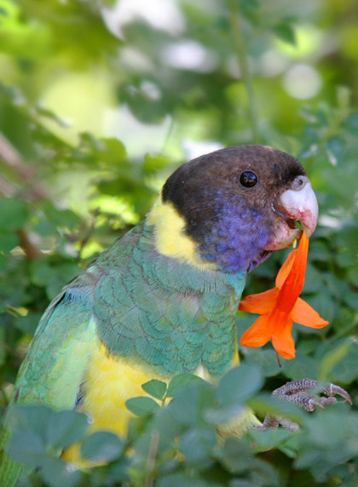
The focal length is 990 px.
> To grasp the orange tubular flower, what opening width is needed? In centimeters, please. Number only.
2.8
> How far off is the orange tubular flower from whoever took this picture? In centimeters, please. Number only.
33.0
